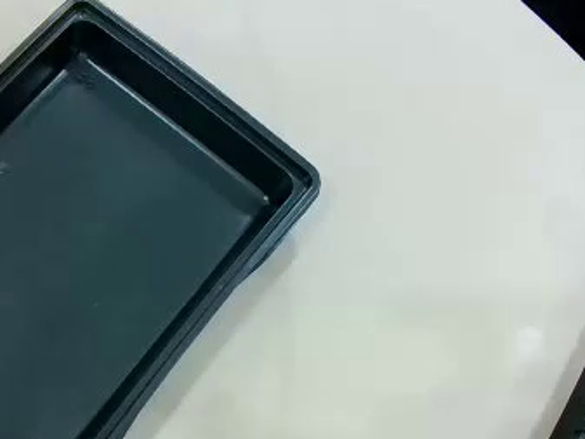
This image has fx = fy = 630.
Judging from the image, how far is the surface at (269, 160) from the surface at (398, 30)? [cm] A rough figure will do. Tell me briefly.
Just about 13 centimeters.
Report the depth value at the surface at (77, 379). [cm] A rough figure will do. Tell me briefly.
Looks like 24 centimeters.
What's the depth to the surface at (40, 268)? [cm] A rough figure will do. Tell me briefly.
Depth: 25 centimeters.
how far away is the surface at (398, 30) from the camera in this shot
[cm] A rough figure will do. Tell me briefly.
Approximately 33 centimeters.
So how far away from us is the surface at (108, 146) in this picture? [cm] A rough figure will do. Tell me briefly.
Depth: 27 centimeters.
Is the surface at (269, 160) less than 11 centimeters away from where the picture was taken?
No
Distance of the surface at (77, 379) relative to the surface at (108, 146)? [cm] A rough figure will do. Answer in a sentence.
My estimate is 10 centimeters.
